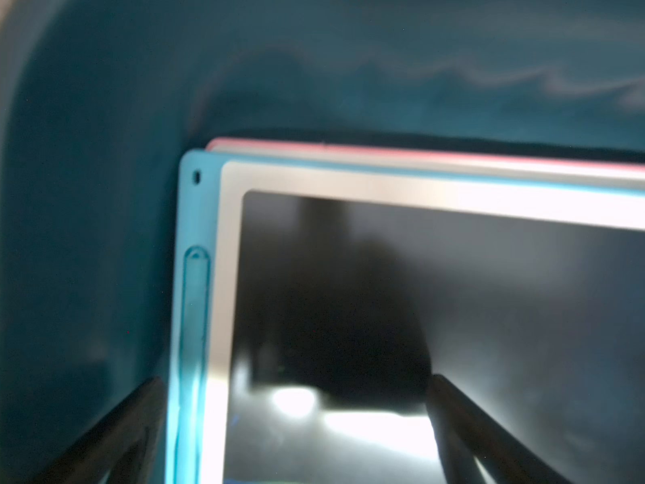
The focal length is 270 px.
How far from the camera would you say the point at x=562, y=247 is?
It's roughly 9.5 centimetres from the lens.
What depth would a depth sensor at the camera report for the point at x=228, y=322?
The depth is 9.8 centimetres.
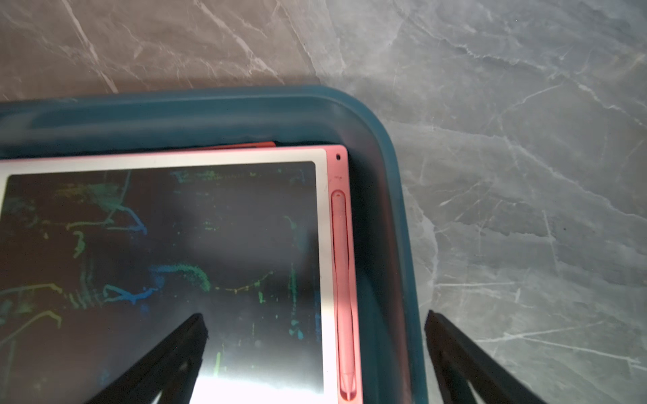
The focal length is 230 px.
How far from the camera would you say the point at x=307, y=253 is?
It's roughly 15.7 centimetres from the lens.
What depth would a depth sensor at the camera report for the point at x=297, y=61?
The depth is 22.3 centimetres.
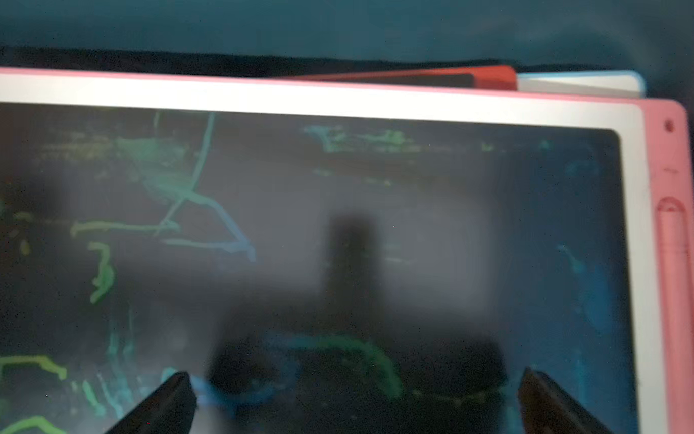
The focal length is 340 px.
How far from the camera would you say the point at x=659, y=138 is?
It's roughly 10.5 centimetres from the lens.
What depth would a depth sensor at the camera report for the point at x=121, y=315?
The depth is 11.3 centimetres.
